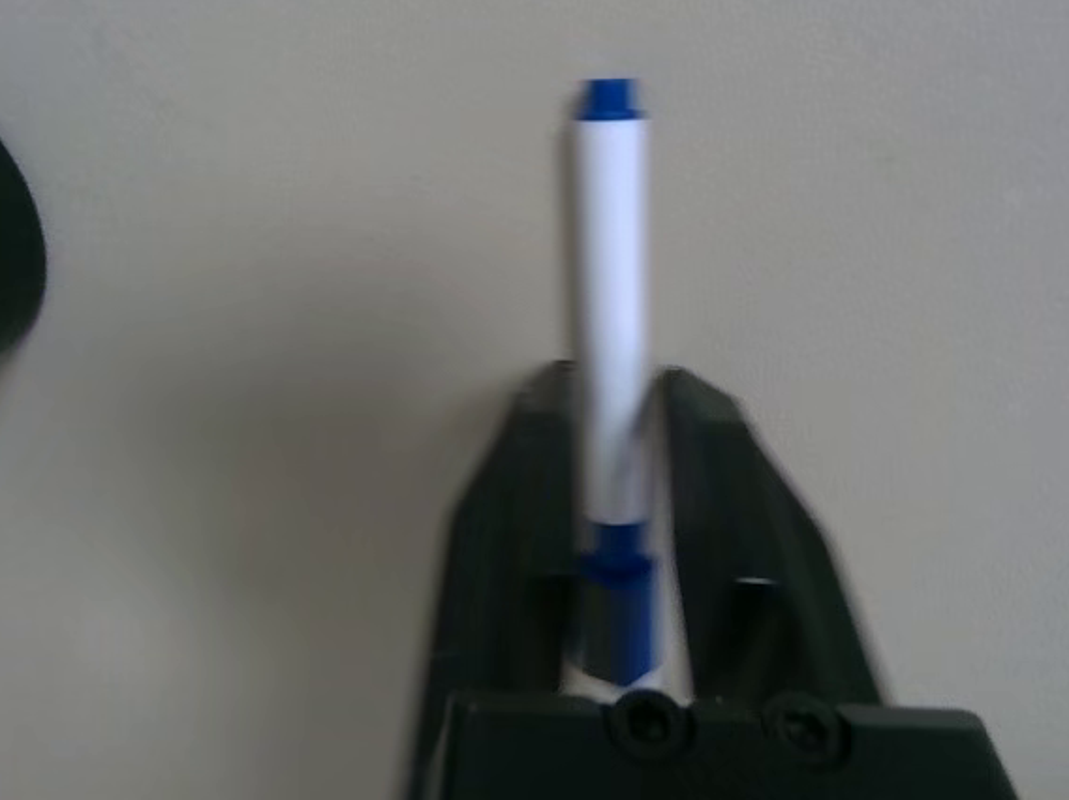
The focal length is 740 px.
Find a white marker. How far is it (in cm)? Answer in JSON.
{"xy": [607, 303], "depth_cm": 12.3}
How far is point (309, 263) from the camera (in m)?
0.13
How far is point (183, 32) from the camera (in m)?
0.12
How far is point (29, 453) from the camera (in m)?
0.16
